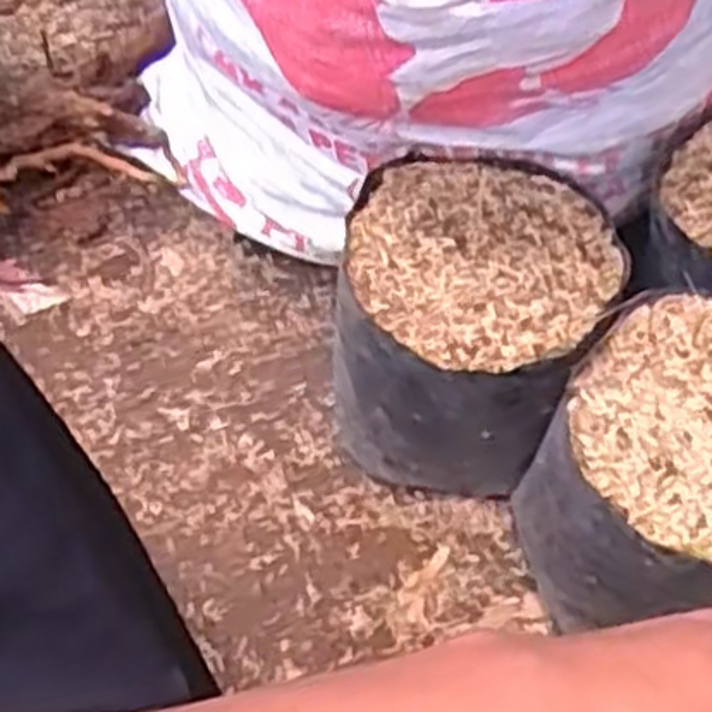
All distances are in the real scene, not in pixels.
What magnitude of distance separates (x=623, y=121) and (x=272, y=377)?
294 mm

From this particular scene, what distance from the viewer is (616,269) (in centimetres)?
61.8

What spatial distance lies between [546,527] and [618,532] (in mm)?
74

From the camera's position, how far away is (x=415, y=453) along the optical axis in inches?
26.01

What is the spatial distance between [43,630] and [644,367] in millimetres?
334

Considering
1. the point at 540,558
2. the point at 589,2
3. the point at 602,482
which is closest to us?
the point at 589,2

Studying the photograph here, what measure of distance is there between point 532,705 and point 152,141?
2.118 feet

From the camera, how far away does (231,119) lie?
2.602ft

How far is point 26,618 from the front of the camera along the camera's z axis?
1.138ft

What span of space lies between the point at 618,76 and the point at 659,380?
0.163m

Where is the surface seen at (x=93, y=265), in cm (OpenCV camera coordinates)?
(-19.2, -6.8, 85.2)

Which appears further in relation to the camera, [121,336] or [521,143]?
[121,336]

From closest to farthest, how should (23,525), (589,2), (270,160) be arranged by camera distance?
(23,525) < (589,2) < (270,160)

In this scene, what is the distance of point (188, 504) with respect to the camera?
2.355 feet

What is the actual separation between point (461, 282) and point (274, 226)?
23.9cm

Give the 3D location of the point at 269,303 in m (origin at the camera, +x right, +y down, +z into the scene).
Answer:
(-0.061, -0.038, 0.815)

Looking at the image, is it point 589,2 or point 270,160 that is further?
point 270,160

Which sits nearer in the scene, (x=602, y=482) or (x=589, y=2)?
(x=589, y=2)

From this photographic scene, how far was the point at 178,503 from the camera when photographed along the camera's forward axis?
2.365 feet

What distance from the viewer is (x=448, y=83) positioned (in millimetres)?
538

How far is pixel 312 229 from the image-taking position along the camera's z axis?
30.94 inches

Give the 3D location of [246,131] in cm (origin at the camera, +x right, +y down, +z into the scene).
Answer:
(-7.5, -15.6, 78.3)

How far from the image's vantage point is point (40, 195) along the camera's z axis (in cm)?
87.0
